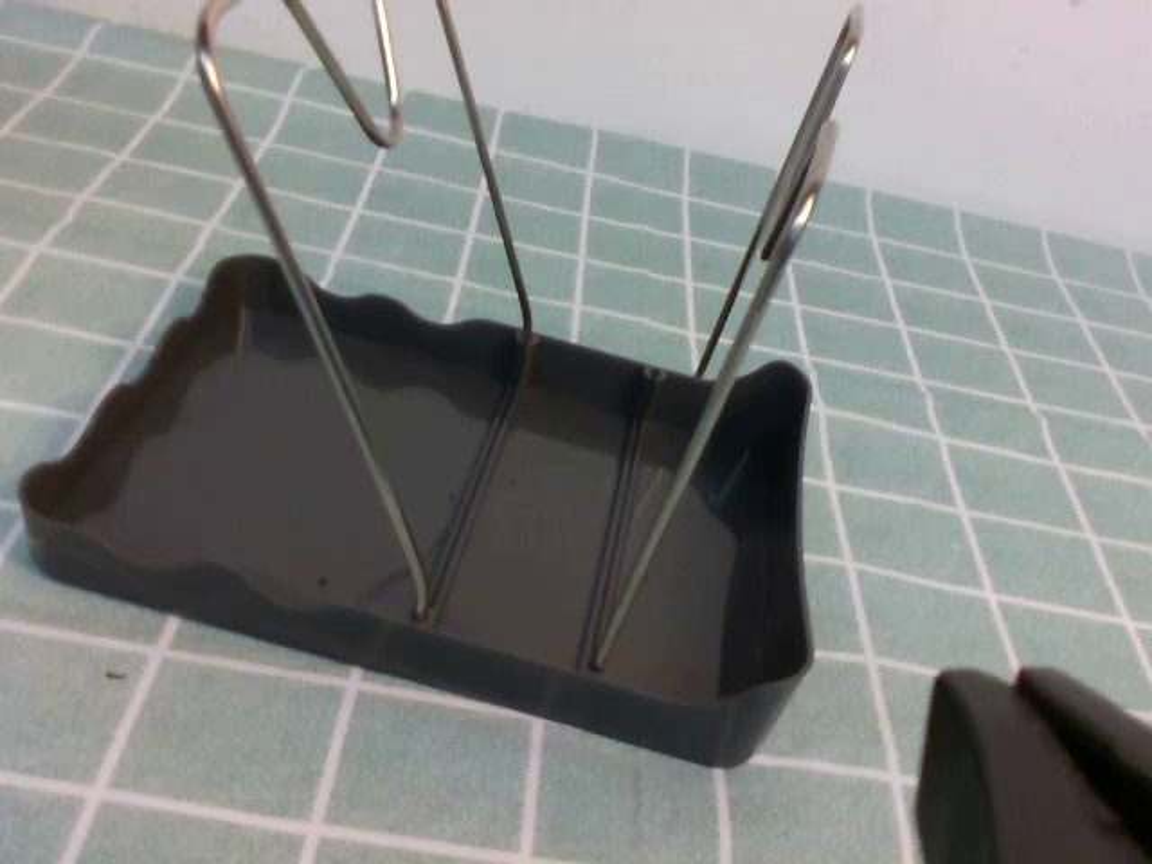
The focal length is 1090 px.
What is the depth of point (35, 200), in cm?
43.5
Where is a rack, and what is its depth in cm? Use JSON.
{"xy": [215, 486], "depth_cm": 34.4}
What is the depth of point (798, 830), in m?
0.306
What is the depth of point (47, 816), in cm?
25.8
